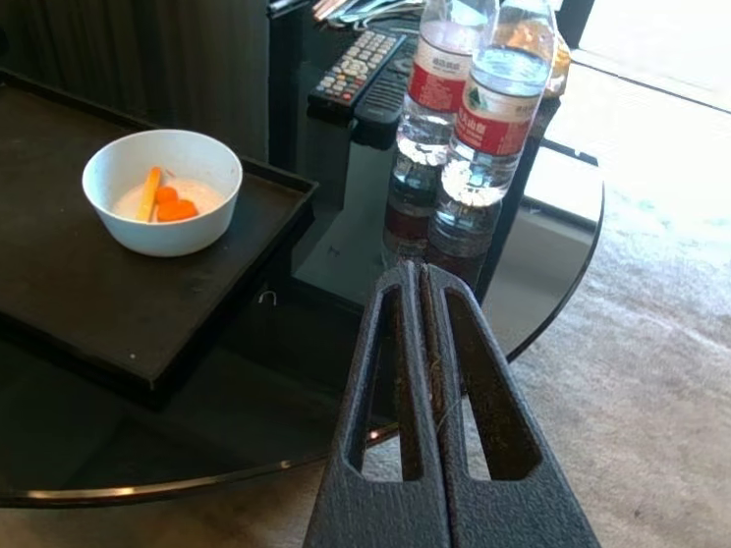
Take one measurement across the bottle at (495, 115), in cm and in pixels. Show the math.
Physical span ≈ 6.2 cm
Opposite edges: (461, 103), (529, 127)
Span in the image = sqrt((529 - 461)^2 + (127 - 103)^2) = 72 px
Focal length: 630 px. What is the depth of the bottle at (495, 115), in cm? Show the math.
Depth = focal length * physical span / span in the image = 630 * 6.2 / 72 = 54.2 cm
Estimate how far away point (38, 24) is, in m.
0.73
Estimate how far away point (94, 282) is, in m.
0.47
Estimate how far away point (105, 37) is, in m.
0.73
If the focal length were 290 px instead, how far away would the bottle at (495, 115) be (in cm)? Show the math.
Depth = focal length * physical span / span in the image = 290 * 6.2 / 72 = 25.0 cm
